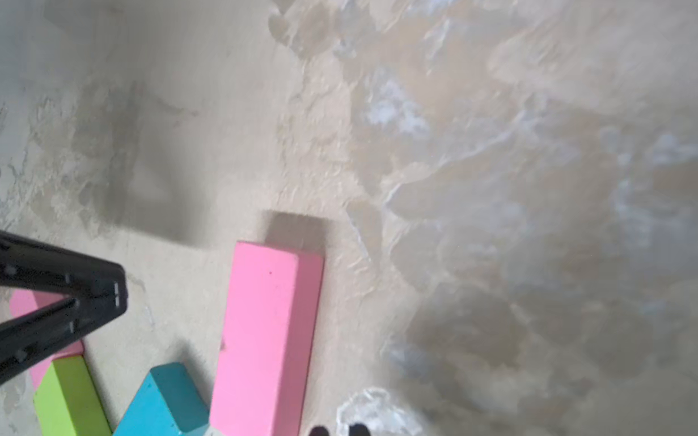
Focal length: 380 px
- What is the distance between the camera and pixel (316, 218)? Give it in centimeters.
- Roughly 13.4 cm.
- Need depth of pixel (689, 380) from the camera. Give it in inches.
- Roughly 3.2 in.
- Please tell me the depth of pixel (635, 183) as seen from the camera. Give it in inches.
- Roughly 3.5 in.
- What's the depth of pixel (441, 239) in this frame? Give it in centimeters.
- Roughly 11.1 cm.
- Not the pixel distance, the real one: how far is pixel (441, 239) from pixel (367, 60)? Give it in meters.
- Roughly 0.062 m.
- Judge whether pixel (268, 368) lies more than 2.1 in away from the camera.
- Yep.
